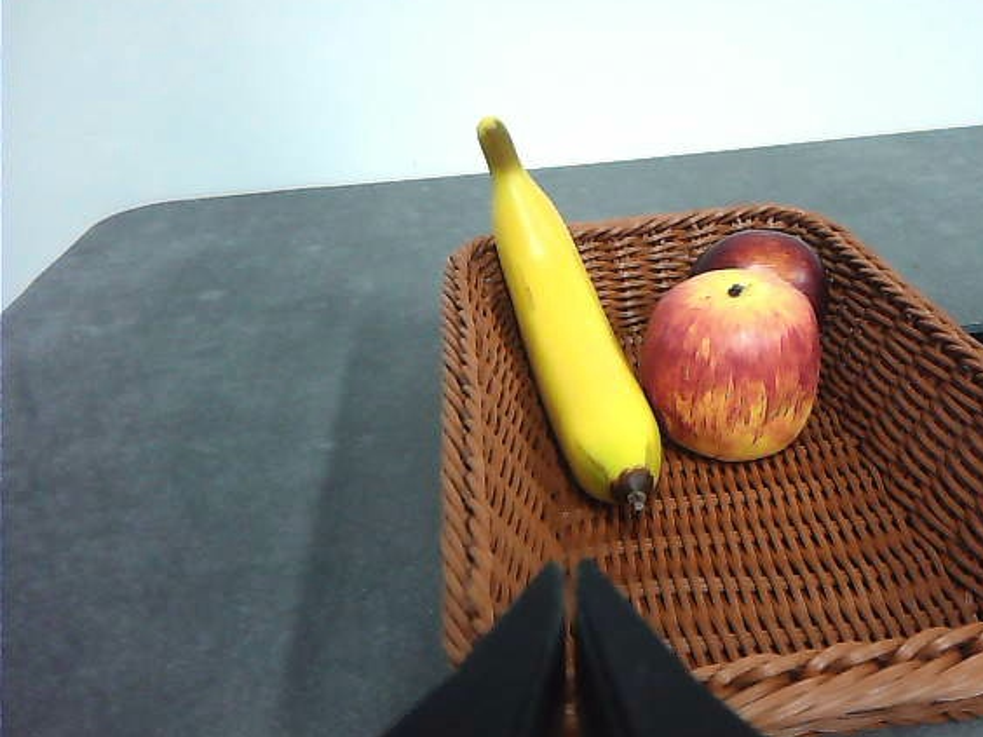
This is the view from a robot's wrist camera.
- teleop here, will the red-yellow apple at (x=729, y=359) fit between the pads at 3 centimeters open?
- No
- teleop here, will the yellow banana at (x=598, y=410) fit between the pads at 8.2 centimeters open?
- Yes
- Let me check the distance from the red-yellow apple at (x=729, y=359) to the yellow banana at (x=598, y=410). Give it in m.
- roughly 0.051 meters
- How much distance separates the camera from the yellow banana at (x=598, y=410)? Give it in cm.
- I'd say 28.5 centimeters.
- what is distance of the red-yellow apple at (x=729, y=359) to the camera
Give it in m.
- About 0.287 meters from the camera.
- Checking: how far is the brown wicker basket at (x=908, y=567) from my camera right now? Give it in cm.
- The depth is 27.2 centimeters.
